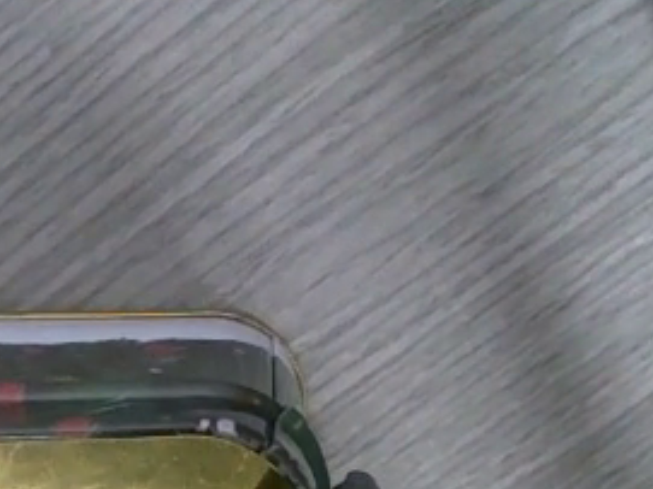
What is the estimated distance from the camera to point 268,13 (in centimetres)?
15.9

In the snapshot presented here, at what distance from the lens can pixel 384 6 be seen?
0.159 meters

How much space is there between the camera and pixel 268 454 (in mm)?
122

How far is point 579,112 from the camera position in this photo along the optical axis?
0.160 metres

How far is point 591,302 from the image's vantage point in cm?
16.4

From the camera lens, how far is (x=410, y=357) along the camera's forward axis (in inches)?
6.49

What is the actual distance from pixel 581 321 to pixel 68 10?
0.091 metres

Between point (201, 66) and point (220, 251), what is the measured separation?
0.091 ft

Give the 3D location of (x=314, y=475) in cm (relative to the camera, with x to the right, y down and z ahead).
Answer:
(-0.1, 2.9, 12.8)

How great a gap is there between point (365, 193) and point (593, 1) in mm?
44

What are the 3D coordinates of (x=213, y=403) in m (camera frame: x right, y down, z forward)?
(-0.013, 0.018, 0.117)

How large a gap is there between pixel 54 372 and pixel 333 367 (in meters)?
0.058

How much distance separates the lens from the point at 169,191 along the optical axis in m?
0.162

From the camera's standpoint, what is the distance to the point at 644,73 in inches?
6.28

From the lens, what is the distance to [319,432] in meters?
0.166

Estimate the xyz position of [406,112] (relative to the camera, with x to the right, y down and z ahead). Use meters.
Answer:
(0.012, -0.019, 0.160)
